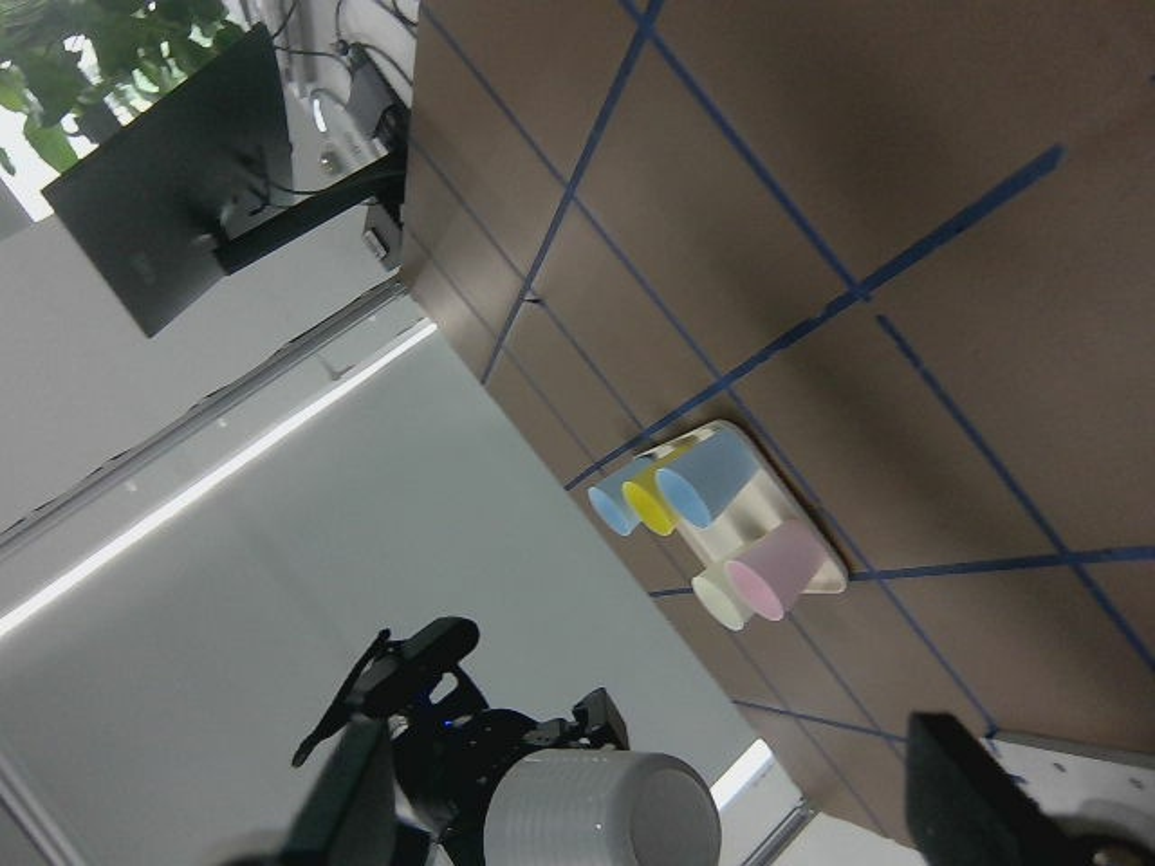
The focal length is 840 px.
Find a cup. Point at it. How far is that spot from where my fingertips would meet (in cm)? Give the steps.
Where the fingertips would meet: at (642, 735), depth: about 16.0 cm
Cup: at (767, 572), depth: about 82.1 cm
Ahead = object depth - fingertip depth = 82.1 - 16.0 = 66.1 cm
Right of the fingertips: about 17.1 cm
Down from the fingertips: about 7.9 cm
Total distance = sqrt(ahead^2 + right^2 + down^2) = sqrt(66.1^2 + 17.1^2 + 7.9^2) = 68.7 cm
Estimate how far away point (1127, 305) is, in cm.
43.5
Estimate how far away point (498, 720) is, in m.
0.472
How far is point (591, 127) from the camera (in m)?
0.725
